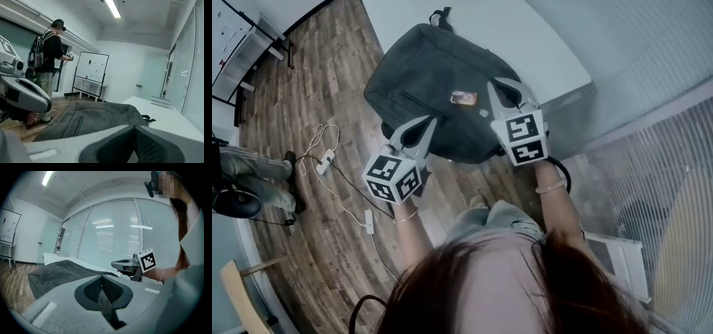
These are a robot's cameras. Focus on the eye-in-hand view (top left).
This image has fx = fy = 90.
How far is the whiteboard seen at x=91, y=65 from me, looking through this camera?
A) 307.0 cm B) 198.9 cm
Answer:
A
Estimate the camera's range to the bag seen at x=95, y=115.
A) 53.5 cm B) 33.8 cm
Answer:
B
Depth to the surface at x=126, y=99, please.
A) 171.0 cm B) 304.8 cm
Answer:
B
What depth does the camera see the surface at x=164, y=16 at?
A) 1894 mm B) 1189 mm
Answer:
A
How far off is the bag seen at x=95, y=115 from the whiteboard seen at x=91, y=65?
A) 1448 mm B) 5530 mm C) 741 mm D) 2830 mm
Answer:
D
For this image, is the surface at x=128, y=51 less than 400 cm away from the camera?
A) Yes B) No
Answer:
A
